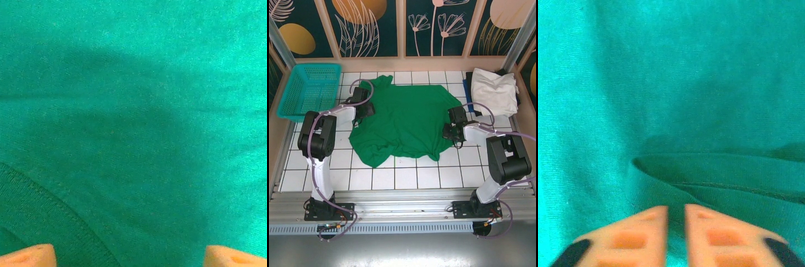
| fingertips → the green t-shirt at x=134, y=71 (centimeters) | 7.3 |
